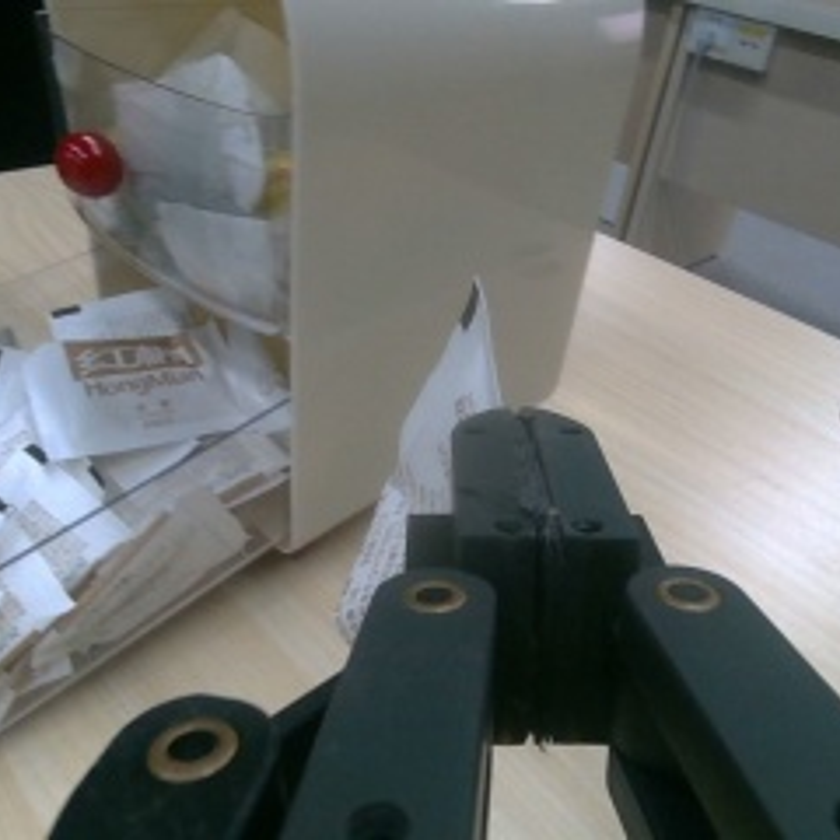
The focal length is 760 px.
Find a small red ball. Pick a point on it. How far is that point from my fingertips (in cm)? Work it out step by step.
Where the fingertips would meet: at (502, 478), depth: about 11.2 cm
Small red ball: at (85, 155), depth: about 20.2 cm
Forward = object depth - fingertip depth = 20.2 - 11.2 = 9.0 cm
Right of the fingertips: about -10.4 cm
Down from the fingertips: about -7.9 cm
Straight-line distance = sqrt(forward^2 + right^2 + down^2) = sqrt(9.0^2 + (-10.4)^2 + (-7.9)^2) = 15.9 cm
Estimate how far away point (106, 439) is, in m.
0.24
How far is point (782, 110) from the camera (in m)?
1.40
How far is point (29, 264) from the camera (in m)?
0.43
